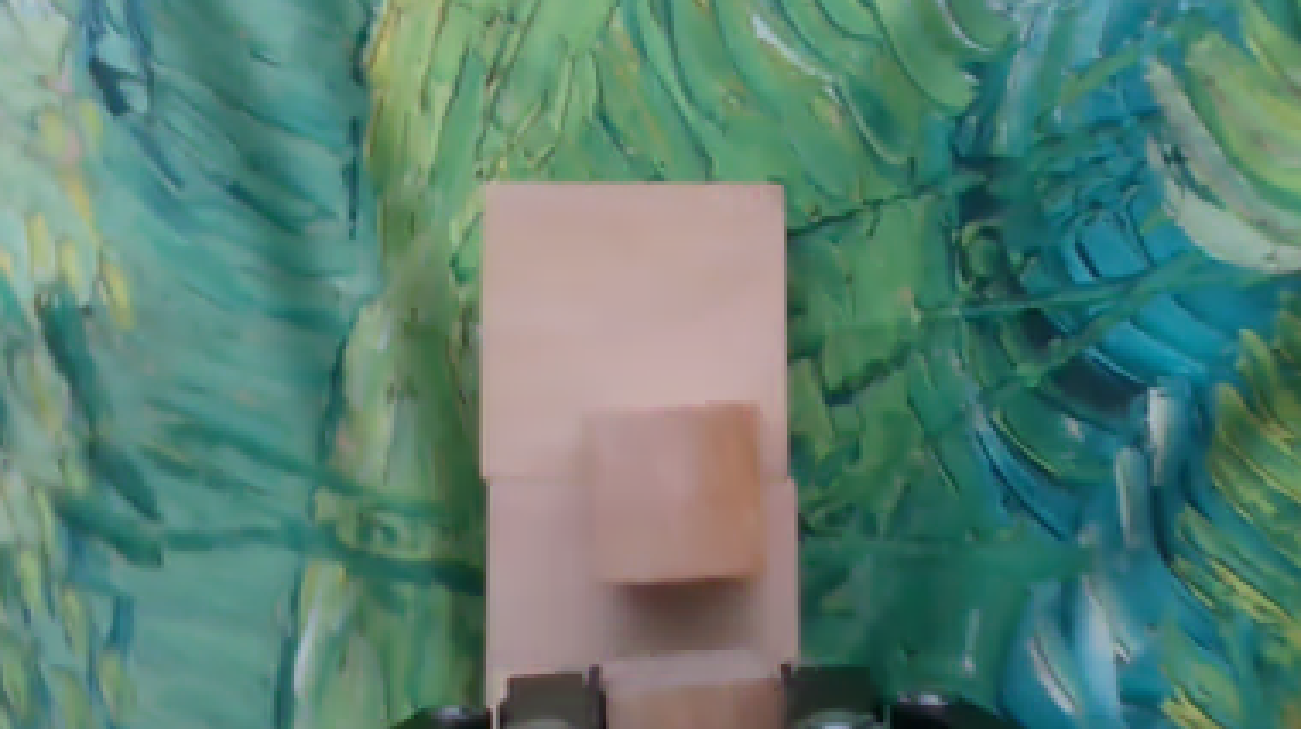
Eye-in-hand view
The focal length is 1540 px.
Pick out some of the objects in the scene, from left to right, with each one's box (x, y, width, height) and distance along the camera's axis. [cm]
- flat wooden block: [479, 185, 308, 298]; 30.7 cm
- flat wooden block: [486, 476, 315, 229]; 30.3 cm
- flat wooden block: [585, 404, 182, 181]; 27.5 cm

